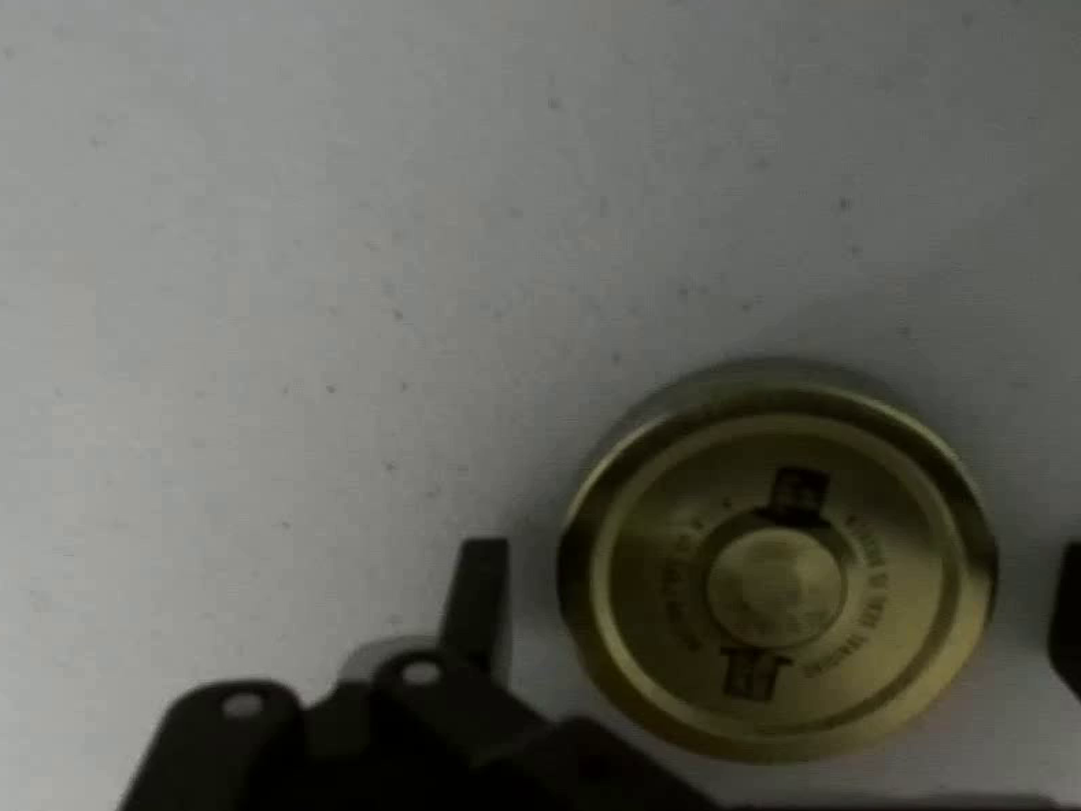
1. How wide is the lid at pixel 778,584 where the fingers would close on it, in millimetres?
65
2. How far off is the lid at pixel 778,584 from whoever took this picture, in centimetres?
15.5
